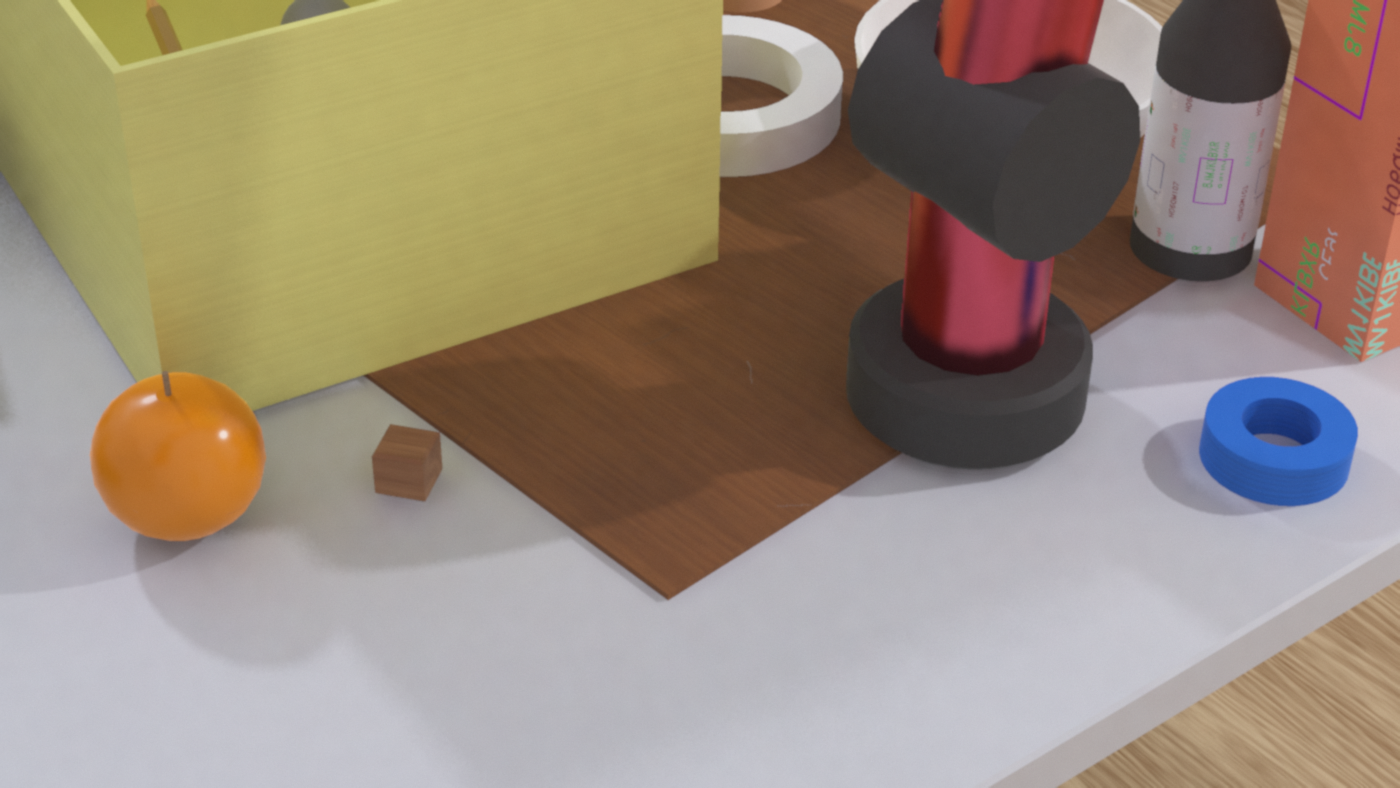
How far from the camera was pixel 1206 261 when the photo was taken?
1.05 meters

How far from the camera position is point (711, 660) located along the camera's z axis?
0.86 meters

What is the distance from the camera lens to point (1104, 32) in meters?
1.16

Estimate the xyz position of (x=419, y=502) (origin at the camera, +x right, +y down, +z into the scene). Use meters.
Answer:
(-0.112, 0.043, 0.932)

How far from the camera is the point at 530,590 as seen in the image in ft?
2.93

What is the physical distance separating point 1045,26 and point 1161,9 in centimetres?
175.8

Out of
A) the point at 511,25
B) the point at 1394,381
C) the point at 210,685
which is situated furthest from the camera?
the point at 1394,381

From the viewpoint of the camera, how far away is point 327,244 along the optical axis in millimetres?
946

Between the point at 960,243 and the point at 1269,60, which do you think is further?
the point at 1269,60

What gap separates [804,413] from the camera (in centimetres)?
97.6

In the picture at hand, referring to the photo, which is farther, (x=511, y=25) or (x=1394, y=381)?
(x=1394, y=381)

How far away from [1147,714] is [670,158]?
0.32m

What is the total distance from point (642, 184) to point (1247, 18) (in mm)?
266

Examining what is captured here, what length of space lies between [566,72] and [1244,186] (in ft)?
1.00

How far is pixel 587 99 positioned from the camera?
38.38 inches

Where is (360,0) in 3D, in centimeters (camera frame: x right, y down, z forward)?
(-18.1, -21.0, 124.9)

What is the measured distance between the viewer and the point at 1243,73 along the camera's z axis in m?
0.99

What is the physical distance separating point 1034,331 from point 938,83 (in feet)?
0.39

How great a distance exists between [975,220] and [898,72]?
6.5 centimetres

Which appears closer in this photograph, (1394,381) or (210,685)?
(210,685)

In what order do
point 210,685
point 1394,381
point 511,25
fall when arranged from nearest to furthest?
point 210,685
point 511,25
point 1394,381

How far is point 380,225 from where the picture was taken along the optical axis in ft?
3.13

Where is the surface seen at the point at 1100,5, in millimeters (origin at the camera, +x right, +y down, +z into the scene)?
(148, -143, 864)
